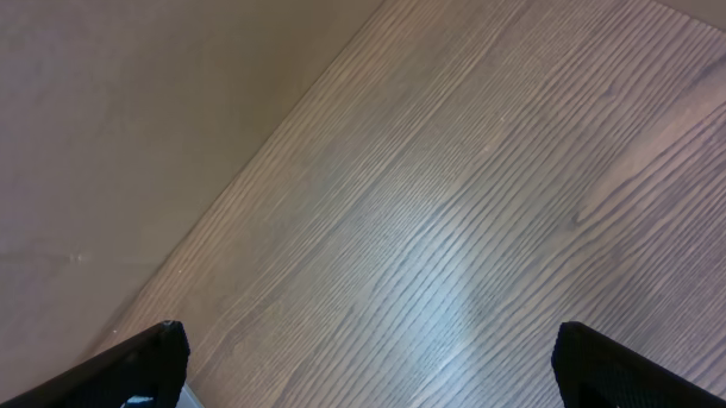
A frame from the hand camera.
What depth does the camera see the surface at (x=148, y=46) at, in centimeters? Format: JSON
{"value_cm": 35.2}
Does the surface at (x=217, y=61) appear deeper in the image than the surface at (x=246, y=265)? Format: JSON
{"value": false}
The surface at (x=217, y=61) to the surface at (x=539, y=92), how far, in centimeters? Format: JSON
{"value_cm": 37.2}
Which is the far one, the surface at (x=696, y=272) or the surface at (x=539, y=92)? Format: JSON
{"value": "surface at (x=539, y=92)"}
